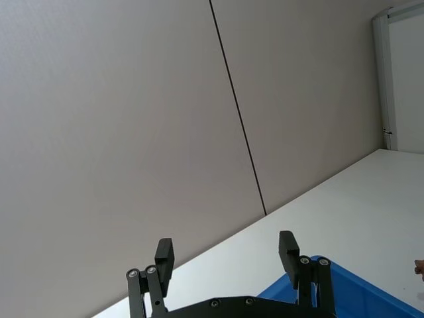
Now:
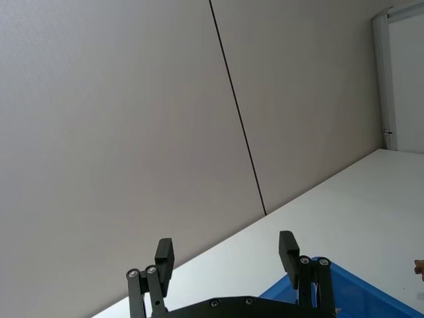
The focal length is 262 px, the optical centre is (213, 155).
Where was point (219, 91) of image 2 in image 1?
[219, 91]
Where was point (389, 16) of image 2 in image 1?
[389, 16]
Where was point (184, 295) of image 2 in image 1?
[184, 295]
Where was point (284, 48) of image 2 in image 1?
[284, 48]
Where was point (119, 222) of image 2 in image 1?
[119, 222]
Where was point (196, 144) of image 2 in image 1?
[196, 144]
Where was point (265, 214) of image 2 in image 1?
[265, 214]
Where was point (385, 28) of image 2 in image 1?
[386, 28]
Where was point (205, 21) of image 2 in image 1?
[205, 21]
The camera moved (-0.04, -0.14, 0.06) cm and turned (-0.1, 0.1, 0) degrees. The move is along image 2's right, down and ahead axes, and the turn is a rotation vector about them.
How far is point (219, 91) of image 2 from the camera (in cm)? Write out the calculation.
Match in image 1: (219, 91)
Lens distortion: small
Without the rotation = (219, 91) rotated by (0.1, -0.1, 0) degrees = (219, 91)
Disparity in x = 219 - 219 = 0 px, too small to triangulate
Depth: about 51.5 cm
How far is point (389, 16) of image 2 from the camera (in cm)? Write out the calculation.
Match in image 1: (389, 16)
Lens distortion: small
Without the rotation = (389, 16) rotated by (0.1, -0.1, 0) degrees = (388, 16)
Disparity in x = 388 - 389 = -1 px, too small to triangulate
Depth: about 61.1 cm
